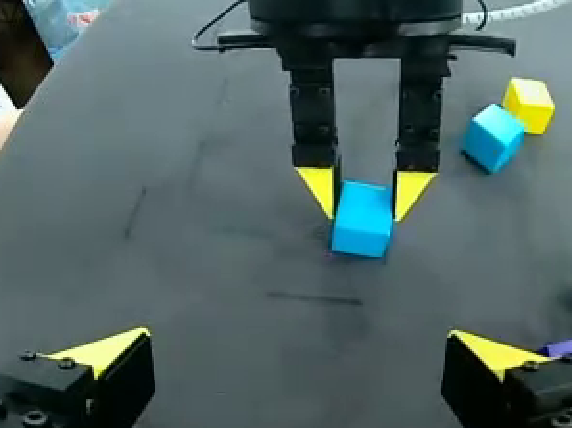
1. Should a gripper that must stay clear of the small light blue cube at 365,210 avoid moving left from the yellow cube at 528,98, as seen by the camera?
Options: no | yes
yes
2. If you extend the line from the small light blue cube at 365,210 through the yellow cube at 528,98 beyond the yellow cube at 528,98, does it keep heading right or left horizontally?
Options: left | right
right
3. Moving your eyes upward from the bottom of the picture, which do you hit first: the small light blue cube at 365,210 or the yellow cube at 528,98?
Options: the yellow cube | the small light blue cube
the small light blue cube
